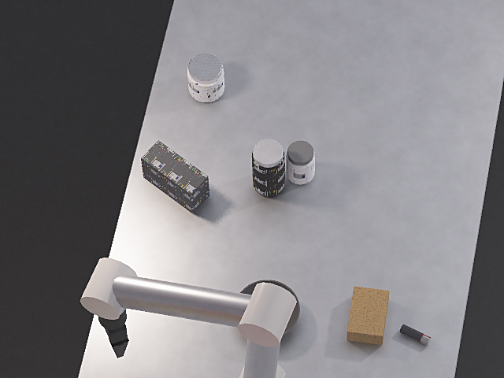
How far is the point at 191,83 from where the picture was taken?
5.151 m

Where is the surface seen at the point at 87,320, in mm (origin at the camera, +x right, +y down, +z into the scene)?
(-451, 363, 5971)

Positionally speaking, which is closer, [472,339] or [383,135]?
[383,135]

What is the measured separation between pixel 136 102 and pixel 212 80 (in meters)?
1.202

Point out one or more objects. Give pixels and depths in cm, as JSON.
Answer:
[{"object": "battery", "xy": [415, 335], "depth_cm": 488.0}, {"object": "jar", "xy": [205, 77], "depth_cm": 512.6}]

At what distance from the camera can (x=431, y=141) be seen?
514.3 centimetres

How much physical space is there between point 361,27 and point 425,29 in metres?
0.155

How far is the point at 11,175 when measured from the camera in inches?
243.98

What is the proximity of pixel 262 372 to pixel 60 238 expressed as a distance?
170.1 cm

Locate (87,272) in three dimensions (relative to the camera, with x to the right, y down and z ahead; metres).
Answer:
(-0.459, 0.231, 6.043)

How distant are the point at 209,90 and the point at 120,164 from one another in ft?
3.614

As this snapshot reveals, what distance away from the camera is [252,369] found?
14.808 feet

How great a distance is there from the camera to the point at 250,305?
4.311 metres

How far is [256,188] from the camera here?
5070 mm

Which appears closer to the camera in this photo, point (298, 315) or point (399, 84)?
point (298, 315)

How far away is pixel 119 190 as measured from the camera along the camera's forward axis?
616.6 cm

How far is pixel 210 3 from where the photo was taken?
534.4 cm
